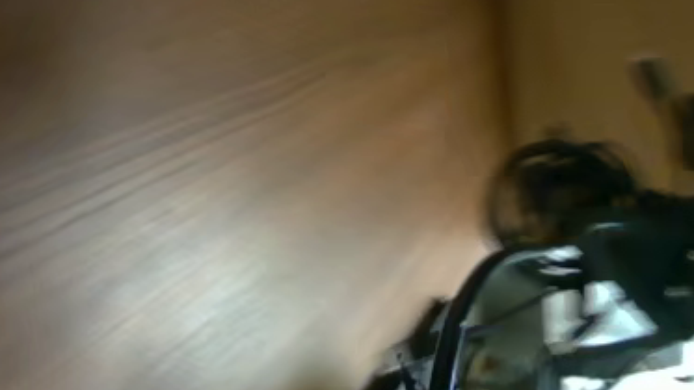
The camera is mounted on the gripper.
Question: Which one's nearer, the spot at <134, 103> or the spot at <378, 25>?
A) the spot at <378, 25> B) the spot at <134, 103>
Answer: B

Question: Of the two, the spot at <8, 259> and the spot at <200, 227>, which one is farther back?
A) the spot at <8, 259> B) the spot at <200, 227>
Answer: B

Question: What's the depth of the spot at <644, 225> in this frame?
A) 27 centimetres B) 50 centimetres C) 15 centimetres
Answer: A

